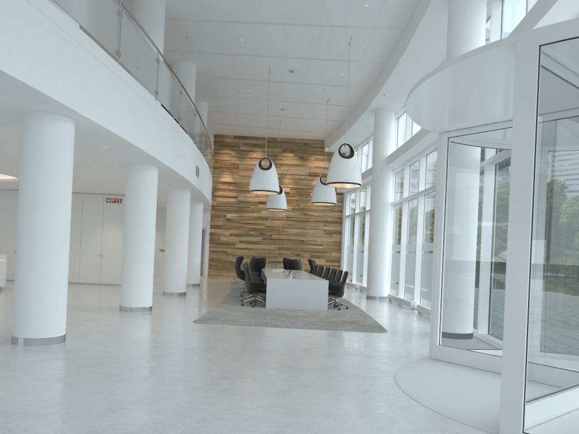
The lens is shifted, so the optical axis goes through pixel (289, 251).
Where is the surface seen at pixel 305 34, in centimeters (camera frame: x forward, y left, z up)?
(1221, -38, 529)

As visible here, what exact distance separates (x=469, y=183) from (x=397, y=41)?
719 cm

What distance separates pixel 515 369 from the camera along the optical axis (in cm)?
388

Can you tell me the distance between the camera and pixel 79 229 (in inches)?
667

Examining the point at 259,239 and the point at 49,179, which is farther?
the point at 259,239

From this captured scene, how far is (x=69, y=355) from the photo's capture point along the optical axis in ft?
20.2

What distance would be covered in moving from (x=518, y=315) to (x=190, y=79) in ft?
41.6

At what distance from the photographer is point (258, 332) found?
27.9ft

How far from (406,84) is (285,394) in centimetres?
1123

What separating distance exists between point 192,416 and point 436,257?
13.6 feet

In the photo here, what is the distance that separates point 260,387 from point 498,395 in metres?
2.44

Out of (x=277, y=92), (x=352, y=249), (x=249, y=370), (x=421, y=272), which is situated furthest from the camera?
(x=352, y=249)

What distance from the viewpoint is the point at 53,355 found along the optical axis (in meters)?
6.13

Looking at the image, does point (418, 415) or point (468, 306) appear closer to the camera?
point (418, 415)

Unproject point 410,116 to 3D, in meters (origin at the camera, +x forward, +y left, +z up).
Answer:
(6.20, -1.49, 1.67)

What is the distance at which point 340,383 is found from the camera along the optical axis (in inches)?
211

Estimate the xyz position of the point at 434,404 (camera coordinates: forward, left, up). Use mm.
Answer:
(4746, -1373, -1445)

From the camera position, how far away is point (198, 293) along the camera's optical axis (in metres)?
15.6

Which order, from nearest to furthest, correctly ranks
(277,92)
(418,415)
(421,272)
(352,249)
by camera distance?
(418,415)
(421,272)
(277,92)
(352,249)

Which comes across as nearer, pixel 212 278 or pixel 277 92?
pixel 277 92

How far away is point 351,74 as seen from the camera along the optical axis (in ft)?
48.4

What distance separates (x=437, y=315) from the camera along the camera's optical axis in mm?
6849

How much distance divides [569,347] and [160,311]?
8.53 metres
